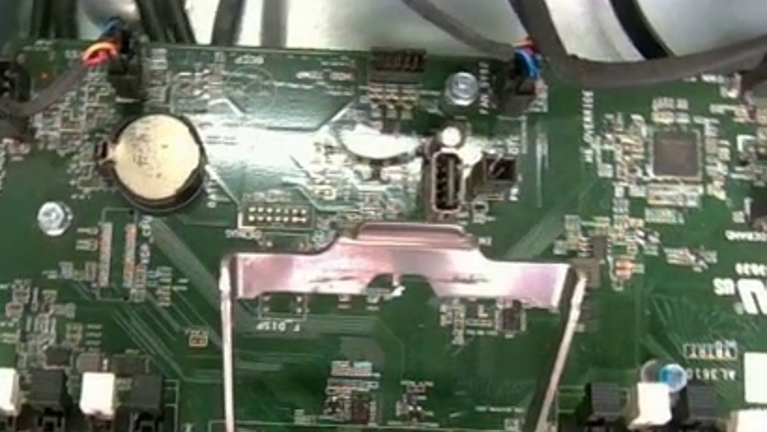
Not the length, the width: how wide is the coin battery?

Just about 2.2 cm.

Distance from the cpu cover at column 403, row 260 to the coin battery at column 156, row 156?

Around 6.1 cm, point to point.

